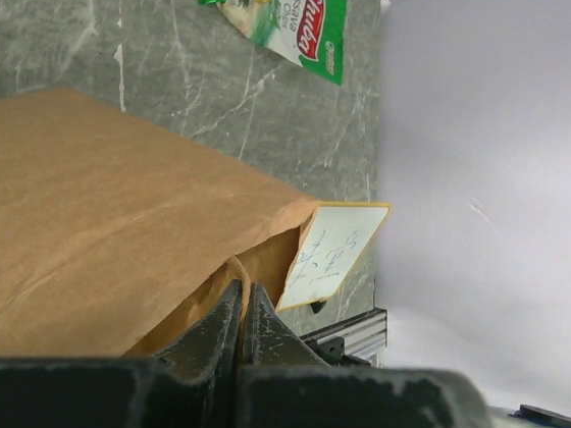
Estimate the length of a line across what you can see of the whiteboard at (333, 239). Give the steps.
Real size: about 20.7 cm
Endpoints: (289, 307), (359, 202)
Apparent size = sqrt((359 - 289)^2 + (307 - 202)^2) = 126 px
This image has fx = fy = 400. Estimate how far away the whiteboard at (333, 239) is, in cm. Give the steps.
Depth = focal length * real size / apparent size = 400 * 20.7 / 126 = 65.7 cm
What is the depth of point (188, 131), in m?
0.536
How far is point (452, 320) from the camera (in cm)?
86.1
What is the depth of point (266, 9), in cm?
58.6
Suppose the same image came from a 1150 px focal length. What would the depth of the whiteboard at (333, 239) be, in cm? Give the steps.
Depth = focal length * real size / apparent size = 1150 * 20.7 / 126 = 188.9 cm
